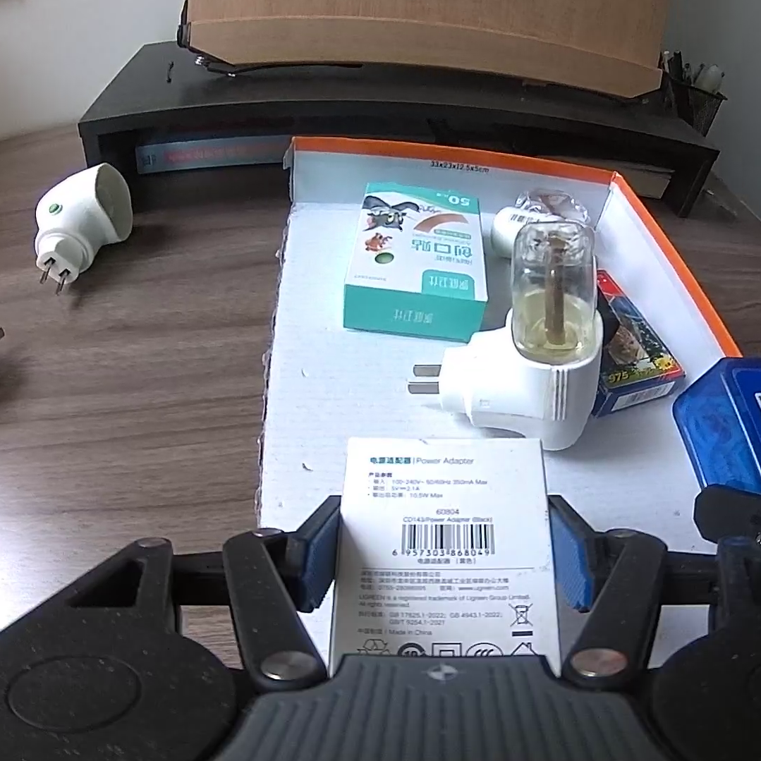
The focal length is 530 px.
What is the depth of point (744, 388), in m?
0.156
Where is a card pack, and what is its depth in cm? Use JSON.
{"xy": [636, 350], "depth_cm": 27.0}
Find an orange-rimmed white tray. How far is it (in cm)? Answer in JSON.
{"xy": [308, 357], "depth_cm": 25.1}
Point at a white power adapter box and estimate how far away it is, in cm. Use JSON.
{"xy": [446, 542], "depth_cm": 13.3}
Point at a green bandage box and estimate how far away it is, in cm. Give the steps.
Location: (417, 259)
Endpoints: (351, 253), (484, 268)
Span in the image = √((484 − 351)² + (268 − 253)²) = 134 px
Real span ≈ 6.9 cm
Depth = focal length × real span / span in the image = 530 × 6.9 / 134 = 27.3 cm
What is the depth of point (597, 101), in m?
0.382
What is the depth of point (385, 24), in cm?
30.7
